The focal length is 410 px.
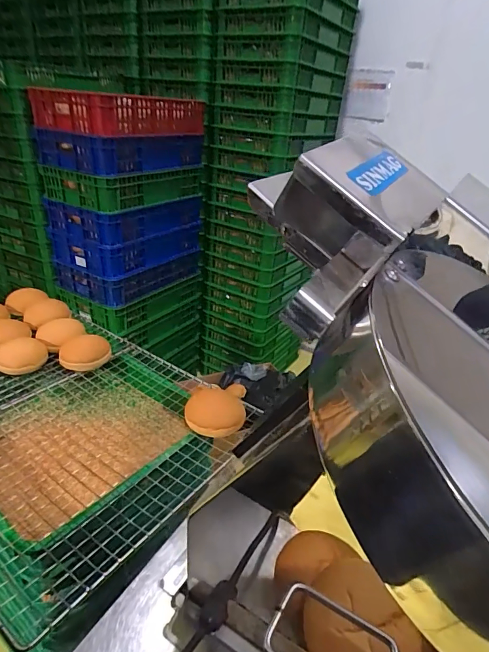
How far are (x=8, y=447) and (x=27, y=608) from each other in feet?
1.184

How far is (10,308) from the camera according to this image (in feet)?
3.643

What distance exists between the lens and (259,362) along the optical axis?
2197 mm

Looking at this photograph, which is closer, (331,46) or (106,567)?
(106,567)

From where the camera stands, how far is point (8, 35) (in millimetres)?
2065

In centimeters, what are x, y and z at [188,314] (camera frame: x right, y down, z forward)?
(-29.9, -6.1, 218.1)

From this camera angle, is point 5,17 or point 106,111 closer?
point 106,111

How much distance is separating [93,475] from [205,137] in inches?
61.23

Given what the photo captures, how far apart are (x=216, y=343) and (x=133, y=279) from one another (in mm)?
766

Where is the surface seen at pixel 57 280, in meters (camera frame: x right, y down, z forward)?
(-0.830, -0.201, 1.804)

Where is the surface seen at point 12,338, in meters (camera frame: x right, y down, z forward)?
(-0.561, 0.029, 0.985)

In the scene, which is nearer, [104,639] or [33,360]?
[104,639]

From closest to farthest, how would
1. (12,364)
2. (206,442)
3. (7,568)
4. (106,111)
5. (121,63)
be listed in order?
(7,568) < (206,442) < (12,364) < (106,111) < (121,63)

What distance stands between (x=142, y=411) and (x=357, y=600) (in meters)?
0.672

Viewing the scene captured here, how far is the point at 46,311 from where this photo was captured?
1.106m

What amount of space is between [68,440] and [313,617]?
62.1 centimetres

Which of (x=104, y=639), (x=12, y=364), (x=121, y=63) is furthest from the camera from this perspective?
(x=121, y=63)

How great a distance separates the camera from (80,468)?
77.5cm

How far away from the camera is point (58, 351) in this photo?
0.973 metres

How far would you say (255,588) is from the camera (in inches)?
18.35

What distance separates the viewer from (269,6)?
1.479 metres

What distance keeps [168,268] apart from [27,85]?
2.801ft

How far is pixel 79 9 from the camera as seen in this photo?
5.902 ft
